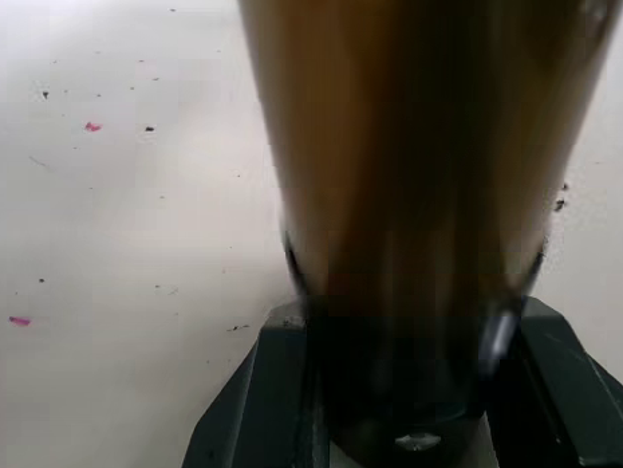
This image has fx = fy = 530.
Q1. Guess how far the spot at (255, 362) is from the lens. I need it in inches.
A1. 2.7 inches

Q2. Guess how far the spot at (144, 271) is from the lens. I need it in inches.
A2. 4.5 inches

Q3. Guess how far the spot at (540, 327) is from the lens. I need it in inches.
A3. 2.8 inches

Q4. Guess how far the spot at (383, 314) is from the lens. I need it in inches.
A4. 2.4 inches

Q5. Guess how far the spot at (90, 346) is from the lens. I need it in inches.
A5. 4.0 inches

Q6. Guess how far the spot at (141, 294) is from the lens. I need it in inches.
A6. 4.3 inches

